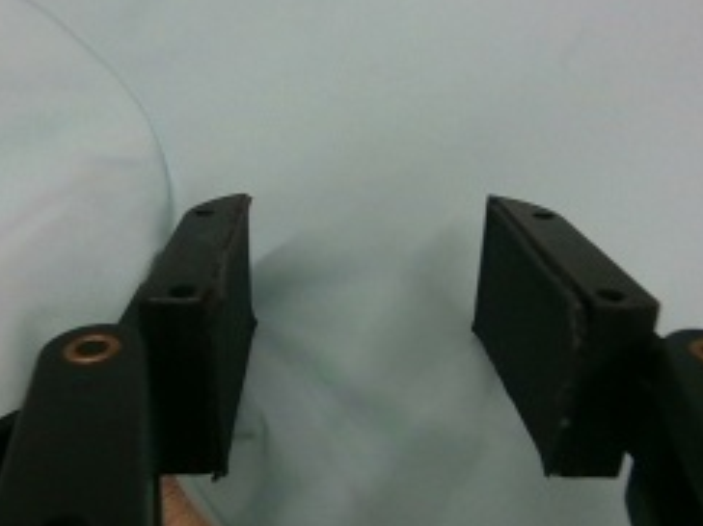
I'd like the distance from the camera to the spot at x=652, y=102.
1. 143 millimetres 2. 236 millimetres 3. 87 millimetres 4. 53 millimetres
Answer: 1
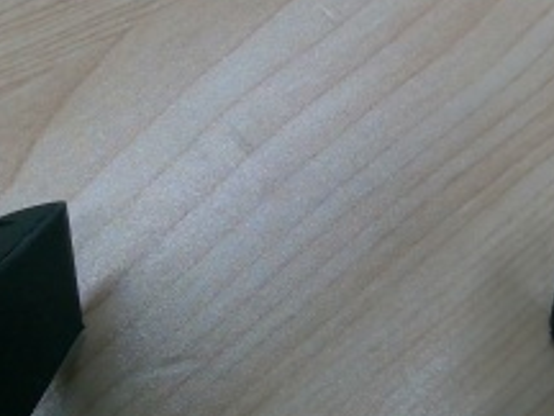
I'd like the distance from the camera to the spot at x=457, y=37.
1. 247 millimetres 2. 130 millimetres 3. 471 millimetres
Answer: 2
